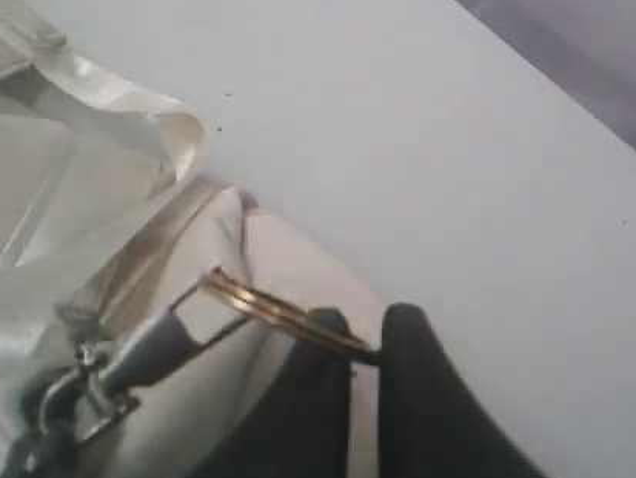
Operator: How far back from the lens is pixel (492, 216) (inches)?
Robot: 18.2 in
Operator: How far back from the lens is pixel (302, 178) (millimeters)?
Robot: 410 mm
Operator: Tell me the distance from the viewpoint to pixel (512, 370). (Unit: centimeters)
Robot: 42.1 cm
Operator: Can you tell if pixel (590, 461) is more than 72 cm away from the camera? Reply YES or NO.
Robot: NO
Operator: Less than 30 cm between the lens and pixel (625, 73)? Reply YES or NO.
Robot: NO
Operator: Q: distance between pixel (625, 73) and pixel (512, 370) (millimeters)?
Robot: 246 mm
